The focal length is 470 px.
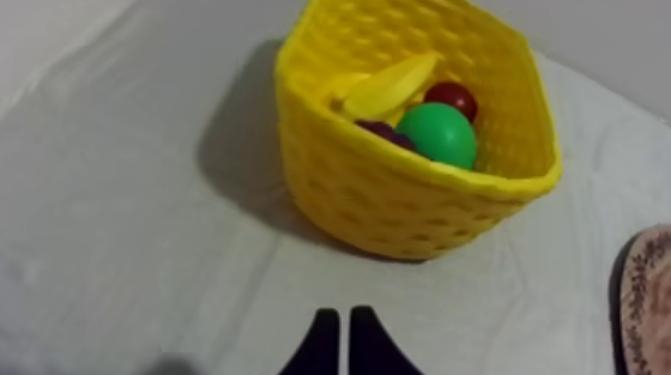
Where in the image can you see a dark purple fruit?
(384, 132)

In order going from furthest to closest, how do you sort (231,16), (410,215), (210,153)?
(231,16), (210,153), (410,215)

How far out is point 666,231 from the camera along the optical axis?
1.035ft

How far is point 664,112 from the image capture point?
0.451 metres

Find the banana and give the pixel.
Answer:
[390,86]

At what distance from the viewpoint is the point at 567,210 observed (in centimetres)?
32.3

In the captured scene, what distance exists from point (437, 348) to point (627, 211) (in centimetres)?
22.8

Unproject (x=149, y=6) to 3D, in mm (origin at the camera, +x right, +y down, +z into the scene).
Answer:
(-184, -181, 409)

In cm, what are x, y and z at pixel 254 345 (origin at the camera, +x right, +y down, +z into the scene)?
(-4.1, 7.9, 22.1)

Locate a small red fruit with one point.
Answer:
(452, 96)

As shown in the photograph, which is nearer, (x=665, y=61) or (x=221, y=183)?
(x=221, y=183)

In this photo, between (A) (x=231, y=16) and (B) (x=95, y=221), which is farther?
(A) (x=231, y=16)

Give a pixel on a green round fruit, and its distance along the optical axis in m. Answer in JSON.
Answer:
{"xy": [439, 132], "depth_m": 0.277}

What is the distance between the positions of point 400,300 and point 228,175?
0.429ft

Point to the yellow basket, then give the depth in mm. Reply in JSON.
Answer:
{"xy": [376, 179], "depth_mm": 211}

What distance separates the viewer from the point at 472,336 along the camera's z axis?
0.244m

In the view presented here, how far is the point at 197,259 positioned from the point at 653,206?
0.377 m

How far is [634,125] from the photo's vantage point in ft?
1.384

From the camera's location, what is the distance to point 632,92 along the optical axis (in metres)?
0.458

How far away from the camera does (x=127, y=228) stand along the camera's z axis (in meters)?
0.252

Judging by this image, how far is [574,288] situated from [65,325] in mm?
313

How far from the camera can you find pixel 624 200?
13.58 inches
